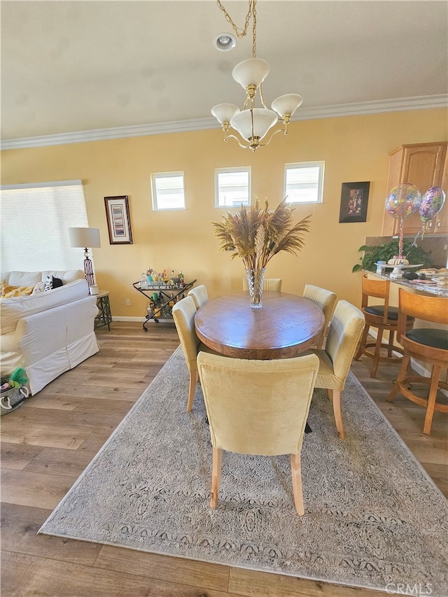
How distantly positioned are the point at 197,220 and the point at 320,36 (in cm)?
232

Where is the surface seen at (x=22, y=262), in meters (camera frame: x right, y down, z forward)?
(-3.67, -0.65, 4.30)

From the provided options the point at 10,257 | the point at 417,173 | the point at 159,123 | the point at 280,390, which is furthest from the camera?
the point at 10,257

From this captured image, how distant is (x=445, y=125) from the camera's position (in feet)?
9.78

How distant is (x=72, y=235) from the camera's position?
11.1 feet

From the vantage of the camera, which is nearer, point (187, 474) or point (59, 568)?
point (59, 568)

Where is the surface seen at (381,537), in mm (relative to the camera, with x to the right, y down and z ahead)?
(739, 1117, 1103)

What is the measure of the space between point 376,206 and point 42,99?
4.50m

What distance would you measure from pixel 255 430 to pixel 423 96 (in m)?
4.27

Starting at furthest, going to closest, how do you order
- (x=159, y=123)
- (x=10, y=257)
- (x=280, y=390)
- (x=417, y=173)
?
1. (x=10, y=257)
2. (x=159, y=123)
3. (x=417, y=173)
4. (x=280, y=390)

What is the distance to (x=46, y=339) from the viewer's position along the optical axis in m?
2.29

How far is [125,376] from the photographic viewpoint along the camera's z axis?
2.52 meters

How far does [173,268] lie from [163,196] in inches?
45.5

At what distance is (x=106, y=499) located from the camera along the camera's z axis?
1.30m

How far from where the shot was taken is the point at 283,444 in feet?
3.56

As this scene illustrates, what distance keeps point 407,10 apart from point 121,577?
12.9ft

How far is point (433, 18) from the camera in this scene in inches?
73.3

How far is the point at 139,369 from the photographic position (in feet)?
8.69

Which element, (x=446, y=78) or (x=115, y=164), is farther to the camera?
(x=115, y=164)

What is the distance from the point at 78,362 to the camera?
2754 mm

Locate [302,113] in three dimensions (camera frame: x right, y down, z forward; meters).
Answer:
(1.04, -2.47, 3.14)

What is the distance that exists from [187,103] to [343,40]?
177cm

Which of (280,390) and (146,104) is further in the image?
(146,104)
